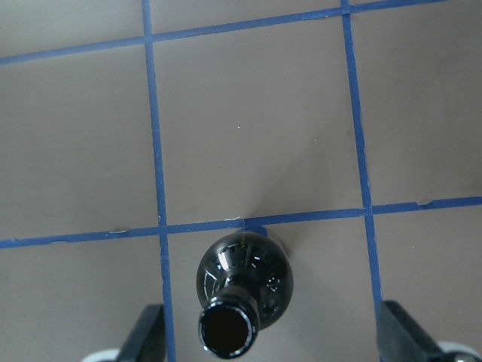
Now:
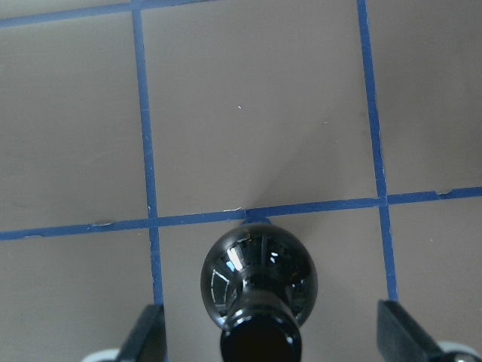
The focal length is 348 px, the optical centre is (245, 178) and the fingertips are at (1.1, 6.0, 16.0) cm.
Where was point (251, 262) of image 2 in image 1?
[236, 263]
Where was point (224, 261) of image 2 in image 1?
[215, 263]
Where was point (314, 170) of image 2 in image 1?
[305, 184]
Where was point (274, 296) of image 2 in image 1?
[246, 291]
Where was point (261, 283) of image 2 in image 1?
[240, 281]
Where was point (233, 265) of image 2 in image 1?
[221, 266]
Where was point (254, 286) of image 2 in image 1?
[233, 284]
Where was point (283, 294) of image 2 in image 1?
[257, 291]
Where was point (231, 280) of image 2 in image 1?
[218, 279]
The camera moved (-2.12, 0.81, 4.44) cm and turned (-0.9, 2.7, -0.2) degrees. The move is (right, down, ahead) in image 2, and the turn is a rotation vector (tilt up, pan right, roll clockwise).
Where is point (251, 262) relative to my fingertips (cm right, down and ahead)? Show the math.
In image 1: (236, 263)
Lens distortion: small
With the camera's turn undone = (236, 263) rotated by (0.9, -2.7, 0.2) degrees = (219, 257)
Shift in x = 219 - 251 = -32 px
Pixels from centre = 219 - 245 = -26 px
Depth = (focal length · move right - pixels from centre · move ahead) / shift = (348 · (-2.12) - (-26) · 4.44) / (-32) = (-737.76 - (-115.44)) / (-32) = -622.32 / (-32) = 19.4 cm
Right of the camera = (x - centre x) · depth / focal length = (251 - 245) · 19.4 / 348 = 0.3 cm
Down from the camera = (y - centre y) · depth / focal length = (262 - 178) · 19.4 / 348 = 4.7 cm
Offset = (right, down, depth) - fingertips = (0.3, 4.7, 19.4) - (1.1, 6.0, 16.0) = (-0.8, -1.3, 3.4) cm
Between the fingers? no
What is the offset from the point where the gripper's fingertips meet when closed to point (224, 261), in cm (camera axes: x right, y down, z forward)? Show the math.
In image 1: (215, 263)
Lens distortion: small
With the camera's turn undone = (215, 263) rotated by (0.9, -2.7, 0.2) degrees = (198, 258)
Shift in x = 198 - 224 = -26 px
Pixels from centre = 198 - 245 = -47 px
Depth = (focal length · move right - pixels from centre · move ahead) / shift = (348 · (-2.12) - (-47) · 4.44) / (-26) = (-737.76 - (-208.68)) / (-26) = -529.08 / (-26) = 20.3 cm
Right of the camera = (x - centre x) · depth / focal length = (224 - 245) · 20.3 / 348 = -1.2 cm
Down from the camera = (y - centre y) · depth / focal length = (261 - 178) · 20.3 / 348 = 4.8 cm
Offset = (right, down, depth) - fingertips = (-1.2, 4.8, 20.3) - (1.1, 6.0, 16.0) = (-2.3, -1.2, 4.3) cm
Between the fingers? no
